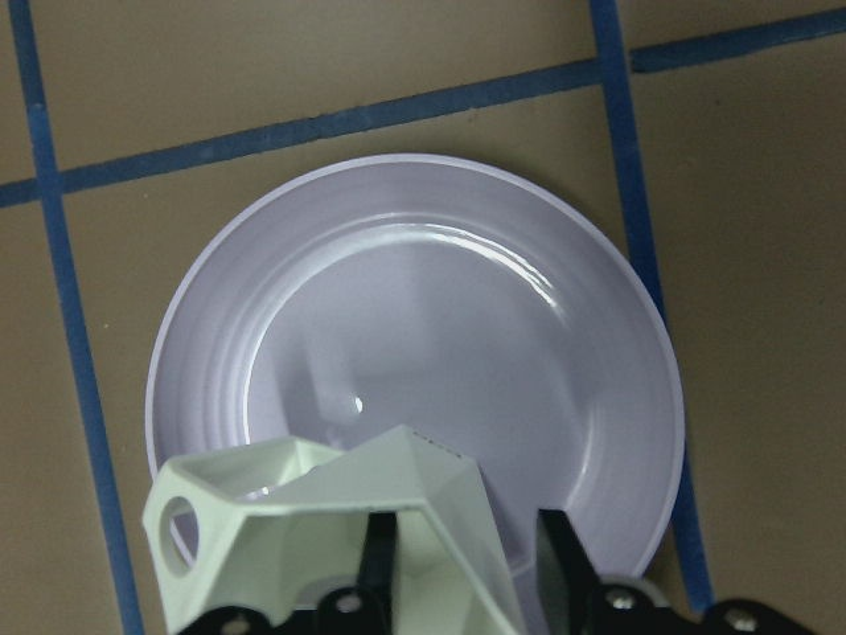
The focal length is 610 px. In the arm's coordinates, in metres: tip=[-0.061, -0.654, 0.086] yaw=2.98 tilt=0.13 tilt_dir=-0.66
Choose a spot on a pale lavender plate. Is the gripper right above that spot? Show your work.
Pale lavender plate: at (436, 318)
Where the gripper would land: (473, 539)
Error right in the picture ≈ -0.018 m
Error up in the picture ≈ 0.055 m
Picture right, in the arm's axes = (cos(yaw), sin(yaw)) = (cos(2.98), sin(2.98)) = (-0.987, 0.161)
Picture up, in the arm's axes = (-sin(yaw), cos(yaw)) = (-0.161, -0.987)
Move = error right * picture right + error up * picture up = -0.018 * (-0.987, 0.161) + 0.055 * (-0.161, -0.987) = (0.009, -0.057) m
Target = tip + move = (-0.061, -0.654) + (0.009, -0.057) = (-0.052, -0.711) m
Distance to move = sqrt(0.009^2 + (-0.057)^2) = 0.058 m
Lined up (within 0.02 m)? 0.058 >= 0.02, so no
